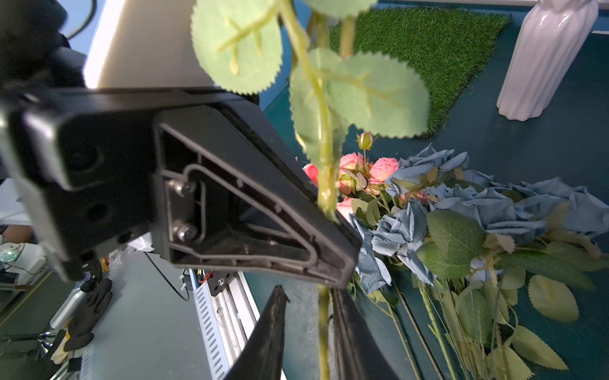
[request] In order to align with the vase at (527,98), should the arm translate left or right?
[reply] right
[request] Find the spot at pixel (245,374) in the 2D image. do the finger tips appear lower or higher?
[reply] higher
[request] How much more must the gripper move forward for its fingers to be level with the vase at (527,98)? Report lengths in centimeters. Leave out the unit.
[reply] 26
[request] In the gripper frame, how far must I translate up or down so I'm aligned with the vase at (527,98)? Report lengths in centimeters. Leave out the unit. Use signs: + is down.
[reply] -5
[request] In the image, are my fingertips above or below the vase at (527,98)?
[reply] below
